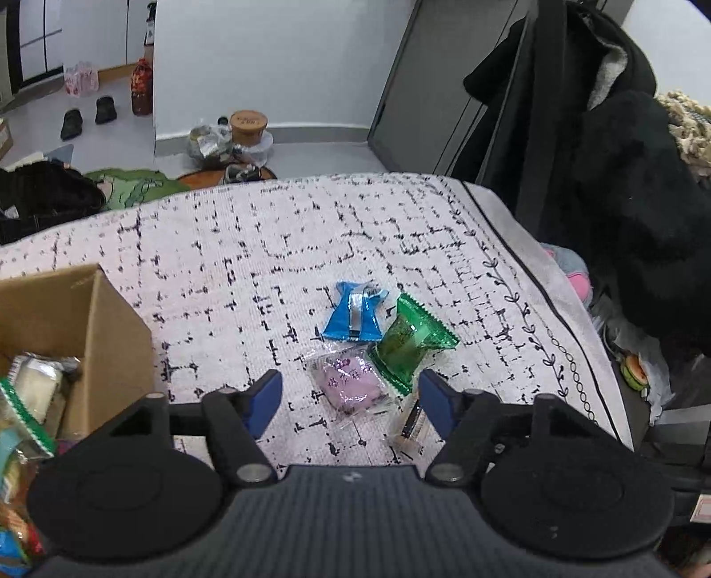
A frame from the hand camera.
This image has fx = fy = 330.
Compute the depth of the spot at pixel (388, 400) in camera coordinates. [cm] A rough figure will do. Roughly 24cm from the viewpoint.
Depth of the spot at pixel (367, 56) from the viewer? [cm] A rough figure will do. The depth is 105cm.
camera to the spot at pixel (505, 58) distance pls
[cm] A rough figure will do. About 42cm from the camera.
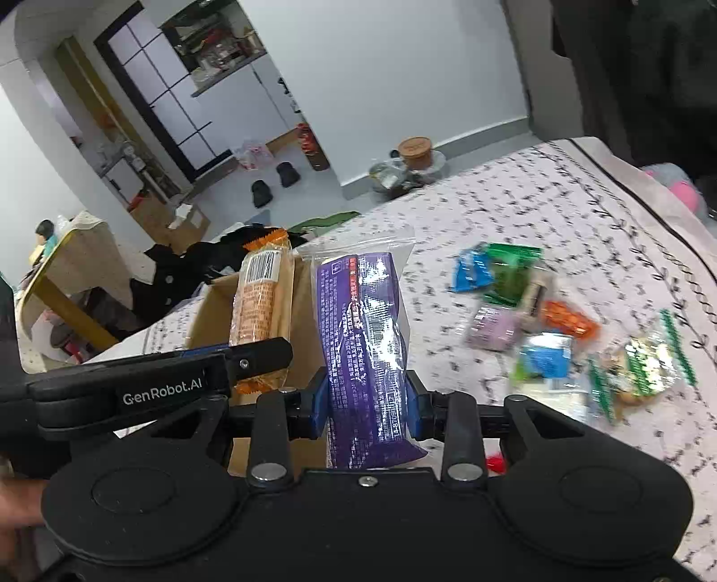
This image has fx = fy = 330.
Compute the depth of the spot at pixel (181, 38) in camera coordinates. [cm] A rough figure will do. Roughly 182cm from the viewpoint.
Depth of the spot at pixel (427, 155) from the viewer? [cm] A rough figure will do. The depth is 119cm.
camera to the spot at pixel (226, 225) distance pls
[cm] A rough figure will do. About 184cm from the camera.
